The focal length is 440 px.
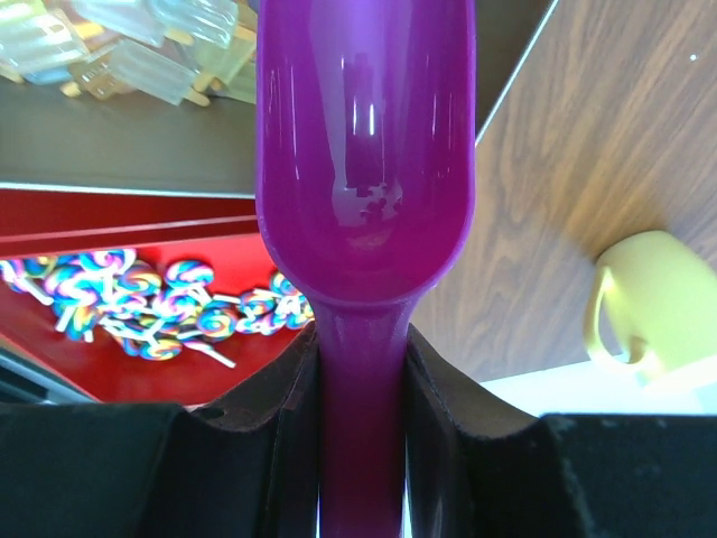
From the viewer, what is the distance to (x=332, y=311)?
10.1 cm

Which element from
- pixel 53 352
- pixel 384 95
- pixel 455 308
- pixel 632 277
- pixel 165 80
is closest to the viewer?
pixel 384 95

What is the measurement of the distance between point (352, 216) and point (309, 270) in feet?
0.058

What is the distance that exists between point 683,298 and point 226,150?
11.75 inches

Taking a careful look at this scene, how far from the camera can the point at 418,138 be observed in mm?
105

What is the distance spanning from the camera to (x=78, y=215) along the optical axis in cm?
15.8

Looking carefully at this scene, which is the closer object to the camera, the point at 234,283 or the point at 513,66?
the point at 513,66

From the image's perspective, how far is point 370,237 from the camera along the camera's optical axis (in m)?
0.108

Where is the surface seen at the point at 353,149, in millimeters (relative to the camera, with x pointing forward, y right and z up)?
(107, -3, 31)

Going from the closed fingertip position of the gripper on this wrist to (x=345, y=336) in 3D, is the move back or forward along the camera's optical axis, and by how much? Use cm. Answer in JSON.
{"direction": "back", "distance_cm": 4.7}

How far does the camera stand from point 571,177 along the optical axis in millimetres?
261

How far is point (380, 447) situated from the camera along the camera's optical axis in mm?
108

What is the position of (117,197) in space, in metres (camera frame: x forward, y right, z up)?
(0.163, -0.093, 0.029)

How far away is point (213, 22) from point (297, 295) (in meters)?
0.180

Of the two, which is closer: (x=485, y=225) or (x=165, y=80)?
(x=165, y=80)

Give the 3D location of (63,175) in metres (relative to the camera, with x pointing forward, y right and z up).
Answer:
(0.126, -0.088, 0.029)

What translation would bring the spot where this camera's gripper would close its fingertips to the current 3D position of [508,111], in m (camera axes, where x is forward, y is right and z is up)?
(0.062, 0.069, 0.097)

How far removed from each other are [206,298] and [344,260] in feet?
0.680

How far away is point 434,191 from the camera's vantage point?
0.344 feet

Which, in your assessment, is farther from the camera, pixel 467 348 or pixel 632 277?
pixel 467 348

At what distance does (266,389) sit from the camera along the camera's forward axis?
8.8 cm

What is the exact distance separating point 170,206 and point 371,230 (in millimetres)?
89

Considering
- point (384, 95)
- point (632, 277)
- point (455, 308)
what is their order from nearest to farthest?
point (384, 95) → point (632, 277) → point (455, 308)

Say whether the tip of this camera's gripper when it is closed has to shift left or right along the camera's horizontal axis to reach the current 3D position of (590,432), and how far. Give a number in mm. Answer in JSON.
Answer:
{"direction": "right", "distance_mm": 18}

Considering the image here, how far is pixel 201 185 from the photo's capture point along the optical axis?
137 millimetres

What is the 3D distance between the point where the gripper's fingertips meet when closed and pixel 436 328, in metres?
0.268

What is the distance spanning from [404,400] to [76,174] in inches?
4.48
